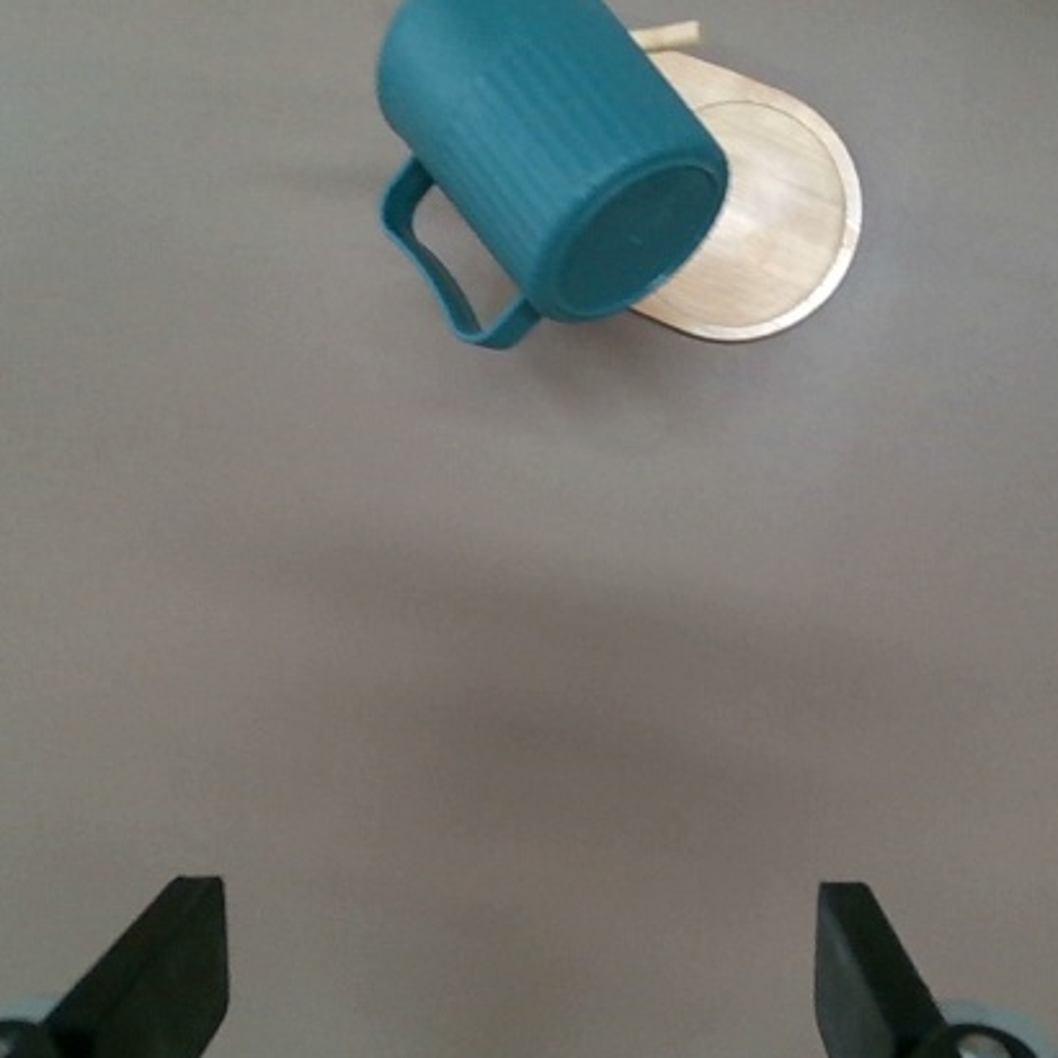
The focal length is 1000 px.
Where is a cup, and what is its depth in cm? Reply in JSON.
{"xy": [525, 99], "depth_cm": 29.8}
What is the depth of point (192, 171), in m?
0.566
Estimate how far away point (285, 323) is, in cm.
57.4
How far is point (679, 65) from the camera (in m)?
0.535
